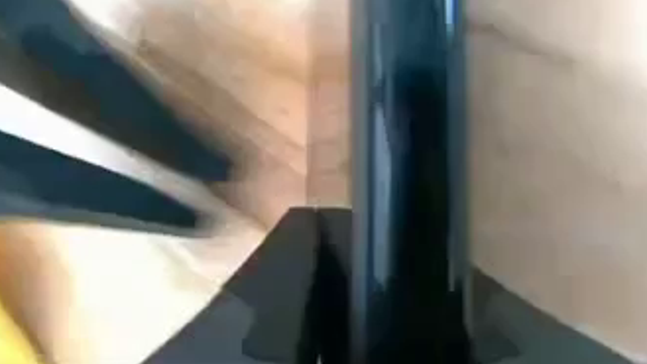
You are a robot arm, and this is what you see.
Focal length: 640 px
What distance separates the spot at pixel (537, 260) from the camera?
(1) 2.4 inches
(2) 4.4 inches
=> (2) 4.4 inches
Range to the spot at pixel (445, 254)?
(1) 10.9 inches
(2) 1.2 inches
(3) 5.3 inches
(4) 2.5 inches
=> (4) 2.5 inches
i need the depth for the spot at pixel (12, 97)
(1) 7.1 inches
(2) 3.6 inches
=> (1) 7.1 inches
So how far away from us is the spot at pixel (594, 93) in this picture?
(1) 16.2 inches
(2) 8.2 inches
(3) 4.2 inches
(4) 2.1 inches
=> (3) 4.2 inches
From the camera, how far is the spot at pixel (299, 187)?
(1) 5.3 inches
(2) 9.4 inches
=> (1) 5.3 inches
